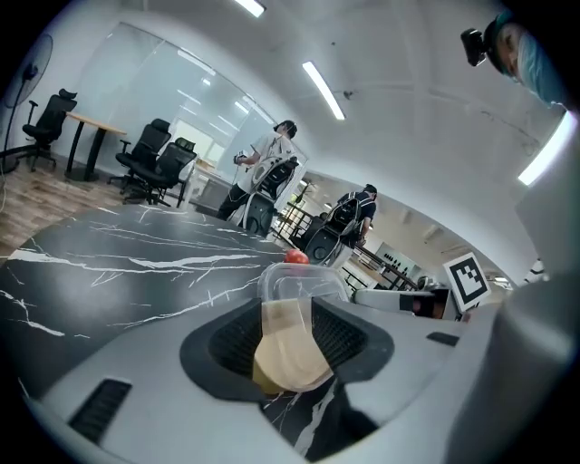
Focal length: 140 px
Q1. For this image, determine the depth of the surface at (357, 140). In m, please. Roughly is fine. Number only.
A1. 3.11

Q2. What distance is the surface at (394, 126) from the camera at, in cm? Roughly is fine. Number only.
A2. 216

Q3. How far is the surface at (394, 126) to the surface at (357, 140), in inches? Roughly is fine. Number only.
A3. 43

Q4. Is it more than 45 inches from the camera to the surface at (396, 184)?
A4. yes

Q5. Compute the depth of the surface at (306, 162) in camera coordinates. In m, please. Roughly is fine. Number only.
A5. 3.84

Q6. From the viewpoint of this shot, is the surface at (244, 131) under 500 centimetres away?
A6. yes

